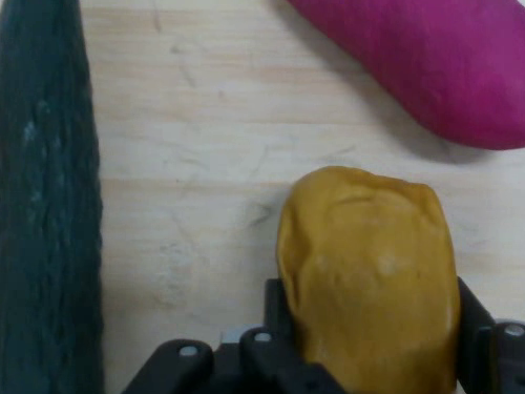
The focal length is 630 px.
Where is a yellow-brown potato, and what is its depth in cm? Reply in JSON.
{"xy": [366, 254], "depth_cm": 16.7}
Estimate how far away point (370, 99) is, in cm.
21.5
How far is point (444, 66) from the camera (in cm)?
18.2
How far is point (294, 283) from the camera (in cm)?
17.0
